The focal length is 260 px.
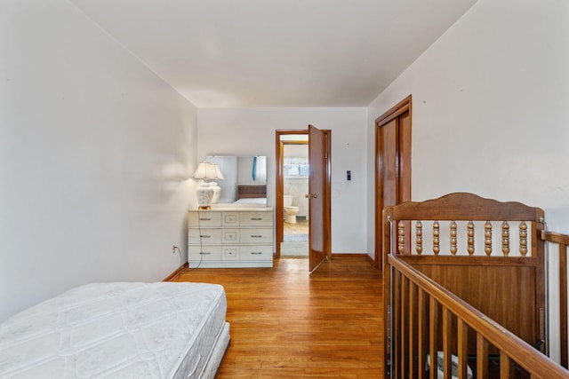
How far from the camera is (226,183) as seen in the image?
3.82 m

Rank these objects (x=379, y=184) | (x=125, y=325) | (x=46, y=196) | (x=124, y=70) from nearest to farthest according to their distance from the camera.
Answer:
(x=125, y=325) → (x=46, y=196) → (x=124, y=70) → (x=379, y=184)

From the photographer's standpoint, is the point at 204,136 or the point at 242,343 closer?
the point at 242,343

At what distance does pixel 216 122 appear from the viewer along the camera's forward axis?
3.83 metres

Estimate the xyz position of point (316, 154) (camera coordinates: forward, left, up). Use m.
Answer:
(3.47, -0.44, 0.47)

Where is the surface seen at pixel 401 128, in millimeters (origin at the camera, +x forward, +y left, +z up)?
(2822, -1282, 673)

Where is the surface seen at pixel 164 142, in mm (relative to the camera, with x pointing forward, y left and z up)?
(2799, 1310, 512)

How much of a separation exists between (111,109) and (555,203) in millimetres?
2757

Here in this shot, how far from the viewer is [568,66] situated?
1072 millimetres

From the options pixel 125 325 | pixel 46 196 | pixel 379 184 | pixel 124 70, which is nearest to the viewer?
pixel 125 325

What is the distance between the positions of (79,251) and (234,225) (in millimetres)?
1828

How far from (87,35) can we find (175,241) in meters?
2.16

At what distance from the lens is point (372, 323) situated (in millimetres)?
2047

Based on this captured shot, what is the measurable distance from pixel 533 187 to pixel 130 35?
108 inches

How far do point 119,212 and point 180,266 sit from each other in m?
1.36

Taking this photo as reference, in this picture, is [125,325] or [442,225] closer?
[125,325]

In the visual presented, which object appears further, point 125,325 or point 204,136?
point 204,136

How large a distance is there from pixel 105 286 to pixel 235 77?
7.14 feet

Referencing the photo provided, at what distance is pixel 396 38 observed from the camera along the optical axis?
1.96 meters

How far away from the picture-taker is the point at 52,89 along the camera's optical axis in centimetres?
149

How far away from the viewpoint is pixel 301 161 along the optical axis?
7195 mm

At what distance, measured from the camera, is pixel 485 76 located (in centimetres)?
152

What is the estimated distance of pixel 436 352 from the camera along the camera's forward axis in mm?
945
